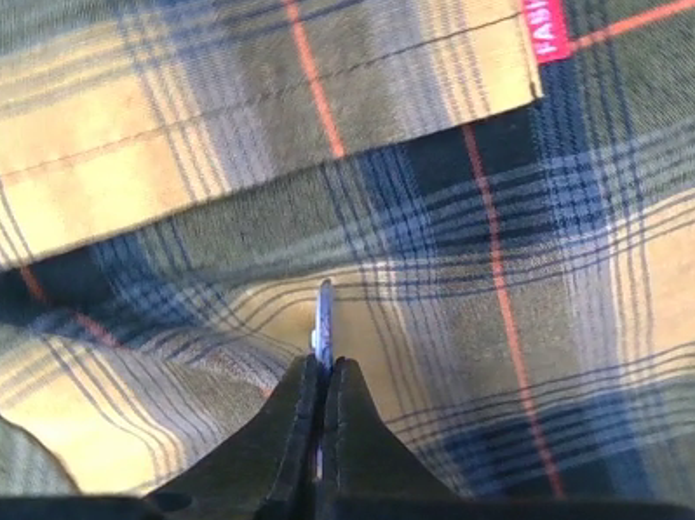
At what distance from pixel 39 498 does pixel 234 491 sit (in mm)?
46

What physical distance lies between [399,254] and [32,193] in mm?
80

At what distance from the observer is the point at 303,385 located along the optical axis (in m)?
0.123

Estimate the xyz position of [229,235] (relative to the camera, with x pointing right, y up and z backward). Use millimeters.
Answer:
(-26, 5, -152)

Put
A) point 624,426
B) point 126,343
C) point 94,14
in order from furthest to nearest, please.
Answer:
point 624,426 → point 126,343 → point 94,14

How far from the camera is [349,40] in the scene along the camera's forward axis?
140 mm

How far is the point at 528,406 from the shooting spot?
0.585ft

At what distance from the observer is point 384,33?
0.139 metres

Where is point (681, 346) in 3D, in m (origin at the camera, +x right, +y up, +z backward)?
(0.082, -0.021, -0.167)

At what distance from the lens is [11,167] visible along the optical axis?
137 mm

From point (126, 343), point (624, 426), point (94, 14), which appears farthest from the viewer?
point (624, 426)

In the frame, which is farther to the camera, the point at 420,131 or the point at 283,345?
the point at 283,345

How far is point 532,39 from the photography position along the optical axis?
13.9 cm

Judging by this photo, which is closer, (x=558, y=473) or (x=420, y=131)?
(x=420, y=131)

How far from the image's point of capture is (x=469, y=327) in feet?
0.550

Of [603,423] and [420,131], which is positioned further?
[603,423]

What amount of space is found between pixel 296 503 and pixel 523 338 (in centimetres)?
10.5

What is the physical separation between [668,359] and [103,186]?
13.8cm

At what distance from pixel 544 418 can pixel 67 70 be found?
0.140m

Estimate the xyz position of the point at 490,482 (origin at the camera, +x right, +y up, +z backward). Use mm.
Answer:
(38, -60, -182)

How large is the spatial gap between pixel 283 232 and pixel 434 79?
0.153ft

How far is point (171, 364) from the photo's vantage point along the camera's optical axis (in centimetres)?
15.6

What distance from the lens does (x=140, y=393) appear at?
156 mm
